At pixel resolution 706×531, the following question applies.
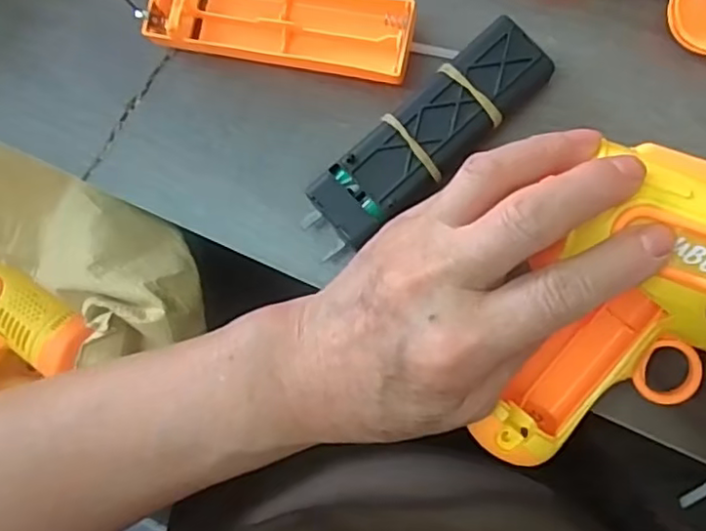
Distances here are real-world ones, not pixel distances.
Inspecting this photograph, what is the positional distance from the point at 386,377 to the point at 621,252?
8.2 centimetres

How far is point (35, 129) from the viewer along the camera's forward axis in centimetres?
29.1

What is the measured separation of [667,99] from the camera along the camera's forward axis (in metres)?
0.253

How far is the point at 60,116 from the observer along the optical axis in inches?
11.44

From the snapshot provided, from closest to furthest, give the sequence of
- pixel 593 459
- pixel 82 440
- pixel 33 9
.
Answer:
1. pixel 82 440
2. pixel 33 9
3. pixel 593 459

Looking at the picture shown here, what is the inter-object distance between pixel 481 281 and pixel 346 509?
0.167m

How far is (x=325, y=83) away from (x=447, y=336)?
0.448ft

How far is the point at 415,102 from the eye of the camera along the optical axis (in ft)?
0.819

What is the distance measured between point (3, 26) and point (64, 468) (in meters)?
0.202

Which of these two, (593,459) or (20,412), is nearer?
(20,412)

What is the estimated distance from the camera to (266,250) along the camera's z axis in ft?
0.913

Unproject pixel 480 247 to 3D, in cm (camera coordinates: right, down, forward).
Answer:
(3.8, -0.5, 18.6)

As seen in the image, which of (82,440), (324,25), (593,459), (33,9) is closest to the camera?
(82,440)

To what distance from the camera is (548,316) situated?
18.5 cm

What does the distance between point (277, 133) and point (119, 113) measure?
7.2 centimetres

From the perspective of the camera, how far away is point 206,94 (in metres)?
0.285

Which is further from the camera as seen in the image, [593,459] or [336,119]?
[593,459]

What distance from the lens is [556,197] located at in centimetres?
18.2

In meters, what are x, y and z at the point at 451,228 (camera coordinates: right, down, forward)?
(0.031, -0.011, 0.197)

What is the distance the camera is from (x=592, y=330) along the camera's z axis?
241 mm

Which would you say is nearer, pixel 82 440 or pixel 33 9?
pixel 82 440

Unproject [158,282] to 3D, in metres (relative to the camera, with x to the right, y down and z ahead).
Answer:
(-0.093, 0.008, 0.318)
